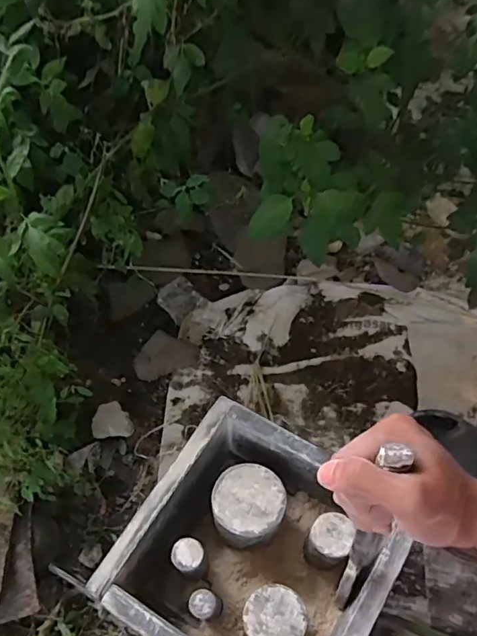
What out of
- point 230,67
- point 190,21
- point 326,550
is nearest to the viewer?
point 326,550

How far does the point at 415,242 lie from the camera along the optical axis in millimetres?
817

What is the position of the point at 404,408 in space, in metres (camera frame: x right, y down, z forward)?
(0.225, 0.127, 0.713)

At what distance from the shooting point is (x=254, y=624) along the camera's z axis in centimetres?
44.1

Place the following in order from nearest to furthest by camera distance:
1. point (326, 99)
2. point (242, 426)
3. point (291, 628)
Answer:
point (291, 628) → point (242, 426) → point (326, 99)

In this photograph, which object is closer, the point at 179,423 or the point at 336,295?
the point at 179,423

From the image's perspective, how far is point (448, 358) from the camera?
2.462 feet

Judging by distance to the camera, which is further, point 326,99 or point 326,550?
point 326,99

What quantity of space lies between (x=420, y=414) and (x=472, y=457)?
0.080 m

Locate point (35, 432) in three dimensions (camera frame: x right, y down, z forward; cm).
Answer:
(-23.4, 13.3, 58.2)

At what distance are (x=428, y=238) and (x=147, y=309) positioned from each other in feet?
1.398

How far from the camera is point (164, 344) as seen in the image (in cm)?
69.7

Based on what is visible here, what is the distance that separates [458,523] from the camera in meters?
0.288

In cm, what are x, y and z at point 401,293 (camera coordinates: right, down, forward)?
(23.4, -2.8, 79.2)

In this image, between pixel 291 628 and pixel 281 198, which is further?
pixel 281 198

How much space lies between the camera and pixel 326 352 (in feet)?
2.456

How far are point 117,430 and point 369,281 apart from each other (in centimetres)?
42.3

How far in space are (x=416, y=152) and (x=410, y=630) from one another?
0.715 m

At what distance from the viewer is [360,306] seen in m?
0.787

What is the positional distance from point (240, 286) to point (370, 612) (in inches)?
18.71

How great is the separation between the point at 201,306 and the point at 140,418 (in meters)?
0.186

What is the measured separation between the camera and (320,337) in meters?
0.769

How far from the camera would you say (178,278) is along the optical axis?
765 mm
